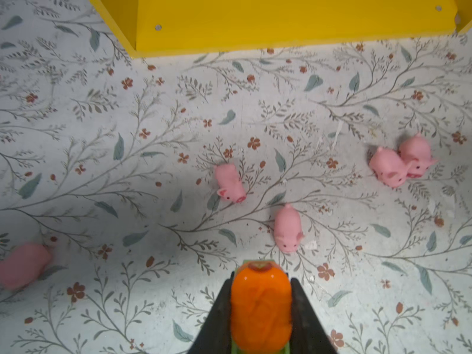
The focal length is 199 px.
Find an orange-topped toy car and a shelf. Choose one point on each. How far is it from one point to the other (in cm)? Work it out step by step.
Orange-topped toy car: pixel (260, 309), depth ~ 7.8 cm
Shelf: pixel (283, 24), depth ~ 29.6 cm
Gap across the image ~ 26.3 cm
Depth gap = 29.6 - 7.8 = 21.8 cm
Total distance = sqrt(gap across the image**2 + depth gap**2) = sqrt(26.3**2 + 21.8**2) = 34.2 cm
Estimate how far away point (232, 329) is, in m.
0.079
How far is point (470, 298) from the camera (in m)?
0.224
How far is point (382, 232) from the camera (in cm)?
23.9
